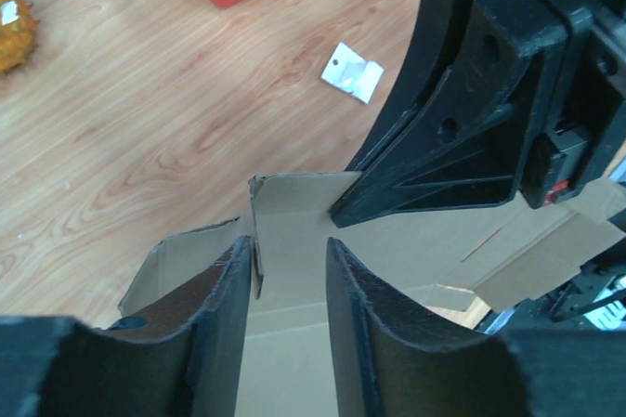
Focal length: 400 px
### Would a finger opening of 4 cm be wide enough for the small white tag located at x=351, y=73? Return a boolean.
false

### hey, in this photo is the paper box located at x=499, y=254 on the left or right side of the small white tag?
right

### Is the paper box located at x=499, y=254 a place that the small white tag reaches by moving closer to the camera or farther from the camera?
closer

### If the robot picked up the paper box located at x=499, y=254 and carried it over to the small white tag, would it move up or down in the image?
up

